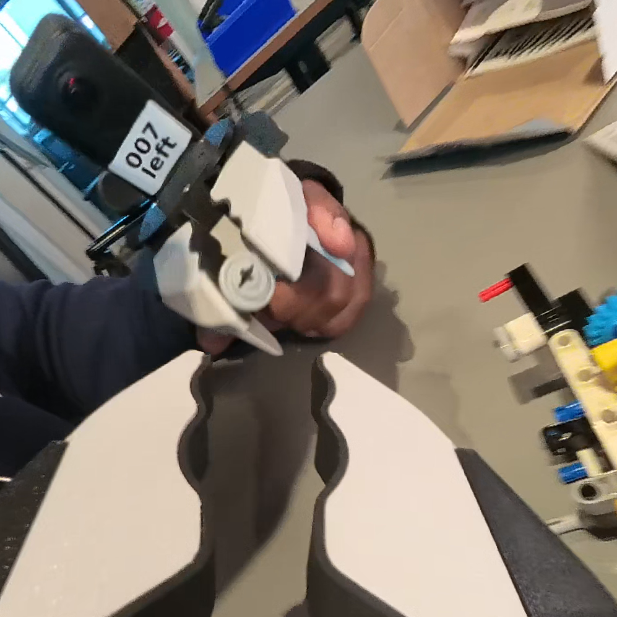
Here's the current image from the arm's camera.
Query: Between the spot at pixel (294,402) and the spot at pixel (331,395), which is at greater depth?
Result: the spot at pixel (294,402)
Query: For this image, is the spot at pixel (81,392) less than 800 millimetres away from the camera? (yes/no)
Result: yes
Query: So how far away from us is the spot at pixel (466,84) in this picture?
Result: 422 millimetres
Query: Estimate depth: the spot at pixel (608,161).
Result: 276 millimetres
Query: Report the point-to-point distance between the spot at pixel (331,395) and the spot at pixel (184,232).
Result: 136 millimetres
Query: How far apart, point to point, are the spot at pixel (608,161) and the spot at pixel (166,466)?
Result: 275 millimetres
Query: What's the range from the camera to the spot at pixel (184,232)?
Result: 220 millimetres
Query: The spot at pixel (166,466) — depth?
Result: 83 millimetres
